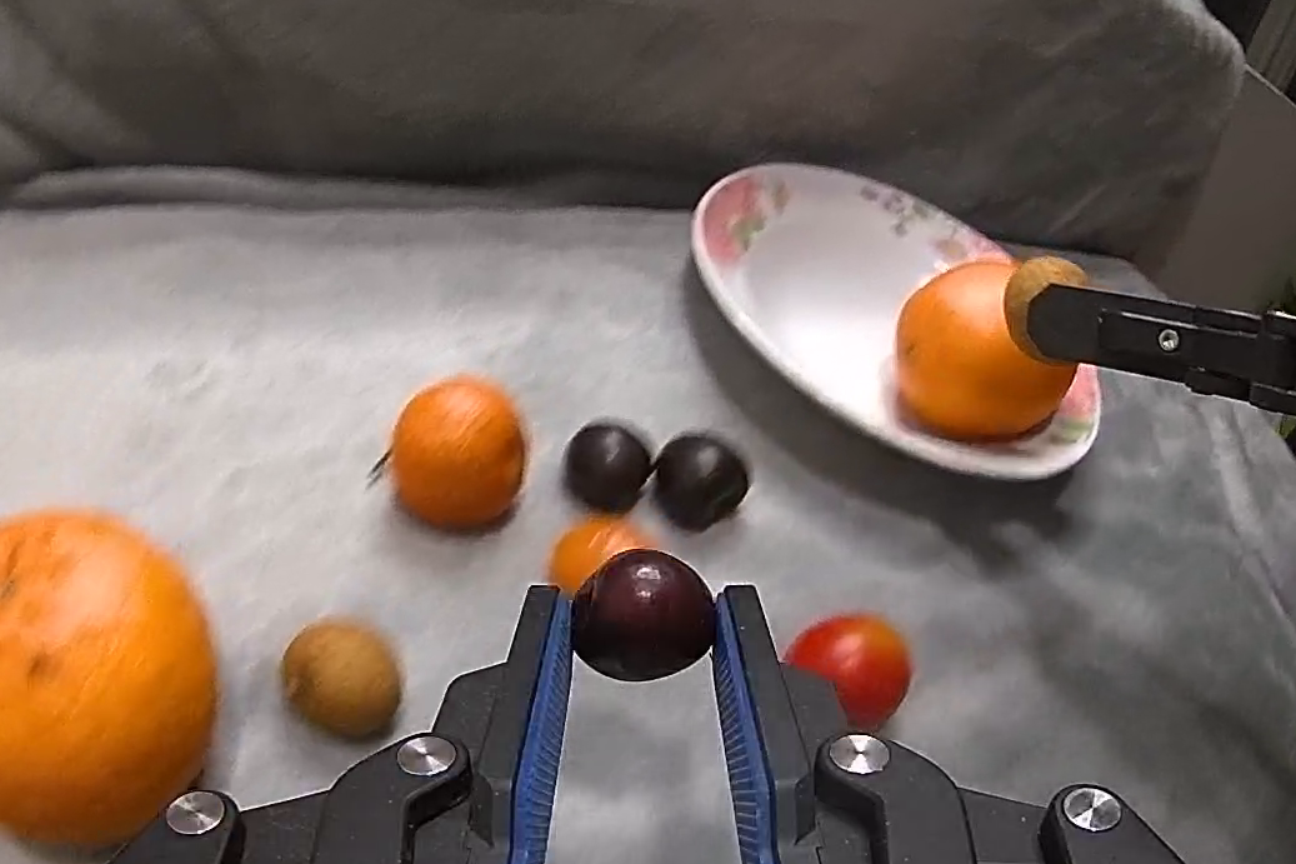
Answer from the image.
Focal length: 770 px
If this photo were turned upside down, which would then appear higher in it: the dark plum seen at (646, 609) or the orange seen at (459, 434)? -> the dark plum
Which of the orange seen at (459, 434) or the dark plum seen at (646, 609) would a ball rolled straight from the camera at constant speed take longer to hit, if aimed at each in turn? -> the orange
If this photo were rotated 180 degrees, which would then sit nearer the bottom edge, the dark plum seen at (646, 609) or the orange seen at (459, 434)? -> the orange
